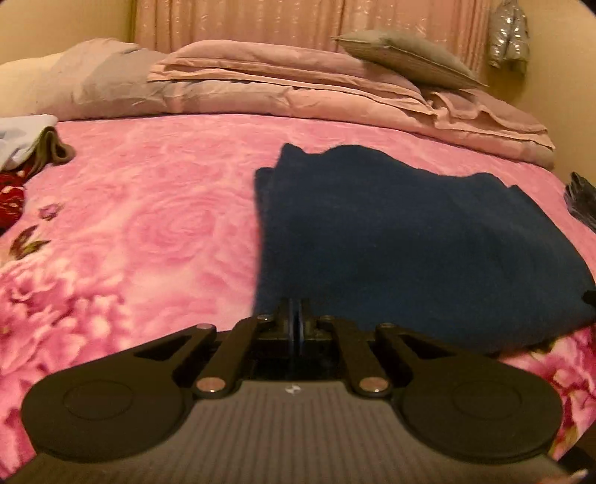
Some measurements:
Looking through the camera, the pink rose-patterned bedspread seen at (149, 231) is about 24.0 cm away.
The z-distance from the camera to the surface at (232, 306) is 18.4 cm.
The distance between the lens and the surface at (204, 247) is 23.0 cm.
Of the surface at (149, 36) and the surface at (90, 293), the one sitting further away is the surface at (149, 36).
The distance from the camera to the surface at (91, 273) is 18.7 cm.
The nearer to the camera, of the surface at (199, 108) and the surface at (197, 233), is the surface at (197, 233).
